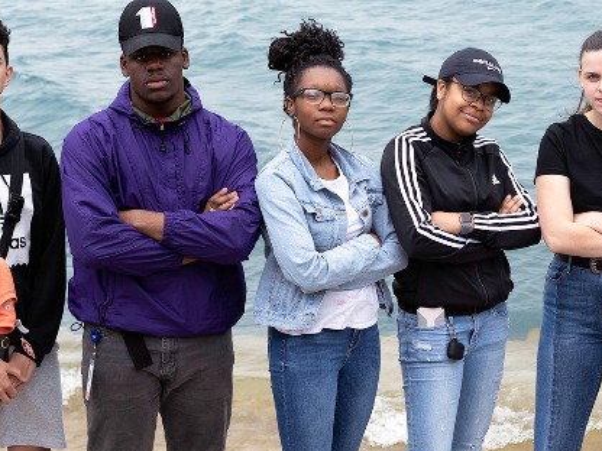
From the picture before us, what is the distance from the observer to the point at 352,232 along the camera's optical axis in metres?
4.33

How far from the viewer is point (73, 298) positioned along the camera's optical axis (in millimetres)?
4378

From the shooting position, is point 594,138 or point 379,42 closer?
point 594,138

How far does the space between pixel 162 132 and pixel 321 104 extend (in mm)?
501

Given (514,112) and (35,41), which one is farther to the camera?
(35,41)

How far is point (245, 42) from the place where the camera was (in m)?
21.3

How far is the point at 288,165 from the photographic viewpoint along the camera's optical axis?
4333mm

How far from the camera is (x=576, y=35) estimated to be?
2153 cm

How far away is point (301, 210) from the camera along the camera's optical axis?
4.28m

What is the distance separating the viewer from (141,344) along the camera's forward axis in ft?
14.1

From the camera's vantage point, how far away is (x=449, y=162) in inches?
173

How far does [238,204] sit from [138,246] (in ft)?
1.11

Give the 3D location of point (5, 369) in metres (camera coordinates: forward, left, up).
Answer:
(4.36, 0.90, -0.44)

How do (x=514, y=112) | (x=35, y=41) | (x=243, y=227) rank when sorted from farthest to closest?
(x=35, y=41) > (x=514, y=112) > (x=243, y=227)

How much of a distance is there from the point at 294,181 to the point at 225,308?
0.45 metres

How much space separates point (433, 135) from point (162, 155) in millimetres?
840

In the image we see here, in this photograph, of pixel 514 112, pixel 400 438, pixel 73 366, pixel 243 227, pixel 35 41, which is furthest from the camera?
pixel 35 41

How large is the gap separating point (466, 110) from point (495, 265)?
0.50m

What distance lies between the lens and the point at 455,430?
4552mm

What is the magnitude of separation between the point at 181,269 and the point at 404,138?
0.80 metres

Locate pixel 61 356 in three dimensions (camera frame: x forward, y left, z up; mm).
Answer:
(10674, 1785, -982)

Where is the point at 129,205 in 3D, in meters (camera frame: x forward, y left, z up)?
(4.31, 0.52, 0.06)

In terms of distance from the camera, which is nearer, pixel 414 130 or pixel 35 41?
pixel 414 130
